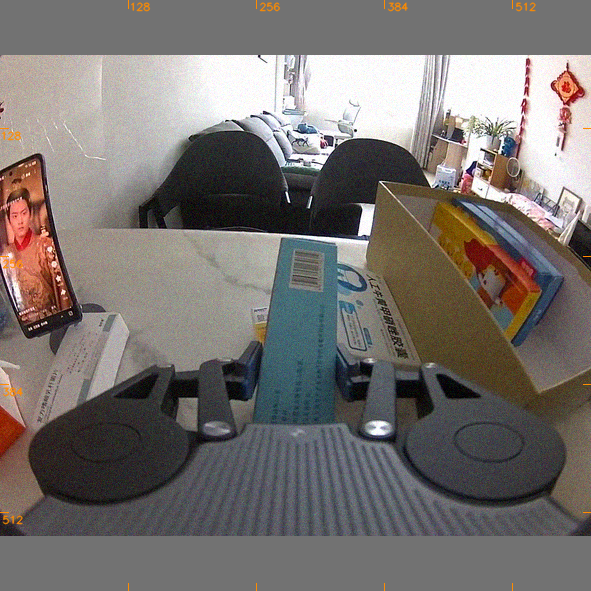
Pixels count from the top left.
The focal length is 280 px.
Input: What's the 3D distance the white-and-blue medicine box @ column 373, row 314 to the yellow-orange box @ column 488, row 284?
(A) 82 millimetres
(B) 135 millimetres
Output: B
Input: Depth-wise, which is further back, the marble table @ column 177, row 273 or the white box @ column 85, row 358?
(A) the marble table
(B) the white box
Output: A
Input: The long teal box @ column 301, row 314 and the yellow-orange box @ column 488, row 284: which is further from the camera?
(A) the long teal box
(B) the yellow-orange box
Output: B
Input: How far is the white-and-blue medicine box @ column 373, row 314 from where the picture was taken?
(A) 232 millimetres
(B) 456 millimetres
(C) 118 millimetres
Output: A
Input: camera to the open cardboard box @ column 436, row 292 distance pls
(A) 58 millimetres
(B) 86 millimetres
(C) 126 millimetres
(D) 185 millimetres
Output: D
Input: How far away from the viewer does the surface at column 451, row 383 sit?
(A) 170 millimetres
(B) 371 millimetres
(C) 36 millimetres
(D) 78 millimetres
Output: D
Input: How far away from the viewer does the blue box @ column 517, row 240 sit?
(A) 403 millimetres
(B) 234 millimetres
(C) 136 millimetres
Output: B
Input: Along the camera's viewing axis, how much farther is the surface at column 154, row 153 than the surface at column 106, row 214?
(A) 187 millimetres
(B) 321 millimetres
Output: A
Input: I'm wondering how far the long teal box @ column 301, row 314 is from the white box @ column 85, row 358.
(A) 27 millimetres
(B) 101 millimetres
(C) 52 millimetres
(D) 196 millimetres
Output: D
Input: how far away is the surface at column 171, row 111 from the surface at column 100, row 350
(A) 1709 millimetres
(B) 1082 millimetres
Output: B
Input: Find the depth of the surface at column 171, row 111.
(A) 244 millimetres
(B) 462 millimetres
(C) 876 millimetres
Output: C
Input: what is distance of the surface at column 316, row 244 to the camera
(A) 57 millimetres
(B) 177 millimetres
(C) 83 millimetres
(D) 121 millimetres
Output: B
